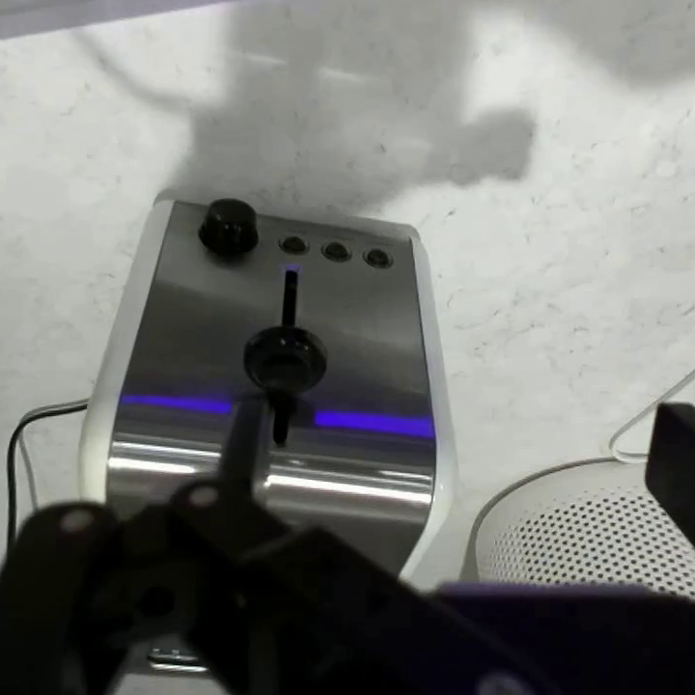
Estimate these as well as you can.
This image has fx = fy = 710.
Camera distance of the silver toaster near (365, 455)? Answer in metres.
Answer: 0.283 metres
